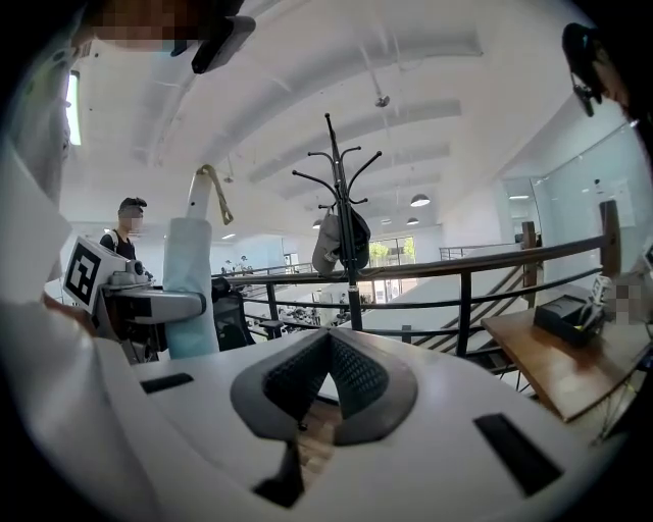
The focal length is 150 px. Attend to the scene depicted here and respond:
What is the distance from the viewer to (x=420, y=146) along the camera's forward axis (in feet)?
9.334

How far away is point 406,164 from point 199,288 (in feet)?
15.596

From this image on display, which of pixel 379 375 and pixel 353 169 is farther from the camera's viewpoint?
pixel 353 169

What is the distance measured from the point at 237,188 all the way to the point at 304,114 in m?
2.762

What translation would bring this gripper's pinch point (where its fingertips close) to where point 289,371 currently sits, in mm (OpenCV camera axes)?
(-13, 4, -40)

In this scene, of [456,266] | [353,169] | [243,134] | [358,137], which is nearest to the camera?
[456,266]

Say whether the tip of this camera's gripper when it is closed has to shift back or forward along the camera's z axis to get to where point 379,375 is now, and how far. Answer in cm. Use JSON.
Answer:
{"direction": "back", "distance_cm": 4.5}

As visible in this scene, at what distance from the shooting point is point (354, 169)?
3872 mm

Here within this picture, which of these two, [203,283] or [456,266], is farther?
[456,266]

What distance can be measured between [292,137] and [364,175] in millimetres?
2245

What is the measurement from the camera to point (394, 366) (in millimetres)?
60

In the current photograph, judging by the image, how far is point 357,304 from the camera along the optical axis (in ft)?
2.084

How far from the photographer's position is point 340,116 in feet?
7.443

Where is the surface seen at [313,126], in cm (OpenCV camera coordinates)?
(-28.3, -250.6, 242.3)

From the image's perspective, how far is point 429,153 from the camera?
9.877 feet

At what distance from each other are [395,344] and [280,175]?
4577 mm

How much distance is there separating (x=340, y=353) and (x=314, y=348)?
0.018m

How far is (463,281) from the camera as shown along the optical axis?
68.4cm

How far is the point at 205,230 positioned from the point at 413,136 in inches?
161.70

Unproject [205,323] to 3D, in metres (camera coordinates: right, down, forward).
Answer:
(-0.144, 0.078, 0.144)

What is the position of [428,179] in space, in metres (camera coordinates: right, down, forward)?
(3.035, -2.377, 3.936)

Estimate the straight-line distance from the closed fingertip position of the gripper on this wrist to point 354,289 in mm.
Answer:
550

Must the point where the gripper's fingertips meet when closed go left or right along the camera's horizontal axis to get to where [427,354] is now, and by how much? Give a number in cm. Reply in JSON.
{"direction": "right", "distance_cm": 5.7}

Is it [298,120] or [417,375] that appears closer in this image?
[417,375]

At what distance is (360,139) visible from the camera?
110.16 inches

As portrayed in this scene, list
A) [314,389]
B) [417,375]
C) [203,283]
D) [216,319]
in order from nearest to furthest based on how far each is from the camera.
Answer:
[417,375], [314,389], [203,283], [216,319]

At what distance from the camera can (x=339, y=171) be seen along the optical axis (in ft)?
2.057
